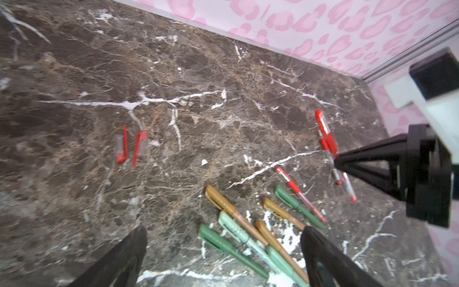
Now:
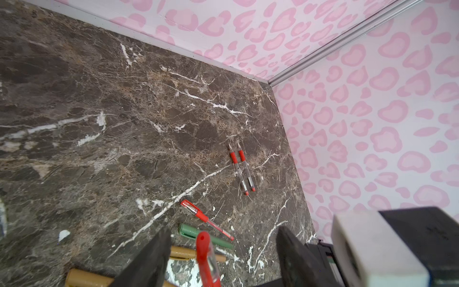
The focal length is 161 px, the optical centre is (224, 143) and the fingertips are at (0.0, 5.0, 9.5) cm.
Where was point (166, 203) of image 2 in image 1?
[264, 165]
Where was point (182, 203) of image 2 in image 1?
[276, 169]
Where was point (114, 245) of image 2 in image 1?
[230, 182]
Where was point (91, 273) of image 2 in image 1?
[219, 193]
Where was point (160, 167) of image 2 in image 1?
[260, 136]
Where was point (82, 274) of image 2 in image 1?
[214, 190]
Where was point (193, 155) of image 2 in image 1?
[285, 133]
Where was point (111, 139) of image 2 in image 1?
[229, 108]
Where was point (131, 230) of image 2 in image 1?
[240, 175]
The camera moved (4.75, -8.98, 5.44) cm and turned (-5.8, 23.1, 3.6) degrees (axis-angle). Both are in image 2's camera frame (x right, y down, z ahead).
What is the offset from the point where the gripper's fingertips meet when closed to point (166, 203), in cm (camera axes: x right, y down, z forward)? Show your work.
Same point in image 1: (264, 165)
Lens distortion: small
With the camera's turn undone = (264, 165) rotated by (5.8, -23.1, -3.6) degrees = (199, 148)
Shift in y = 148 - 203 = -55 px
Pixels from centre = 148 - 143 = 5 px
Depth = (focal length × move down - pixels from centre × move ahead) / shift = (161 × (-8.98) - 5 × 5.44) / (-55) = (-1445.78 - 27.2) / (-55) = -1472.98 / (-55) = 26.8 cm
Right of the camera ≈ -9.7 cm
Down from the camera ≈ 9.4 cm
Offset = (right, down, depth) - fingertips = (-9.7, 9.4, 26.8) - (0.0, 5.0, 9.5) = (-9.7, 4.4, 17.3) cm
Between the fingers? no
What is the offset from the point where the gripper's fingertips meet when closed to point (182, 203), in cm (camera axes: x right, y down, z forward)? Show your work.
Same point in image 1: (276, 169)
Lens distortion: small
With the camera's turn undone = (276, 169) rotated by (5.8, -23.1, -3.6) degrees = (210, 150)
Shift in y = 150 - 203 = -53 px
Pixels from centre = 150 - 143 = 7 px
Depth = (focal length × move down - pixels from centre × move ahead) / shift = (161 × (-8.98) - 7 × 5.44) / (-53) = (-1445.78 - 38.08) / (-53) = -1483.86 / (-53) = 28.0 cm
Right of the camera ≈ -7.3 cm
Down from the camera ≈ 9.9 cm
Offset = (right, down, depth) - fingertips = (-7.3, 9.9, 28.0) - (0.0, 5.0, 9.5) = (-7.3, 4.9, 18.5) cm
Between the fingers? no
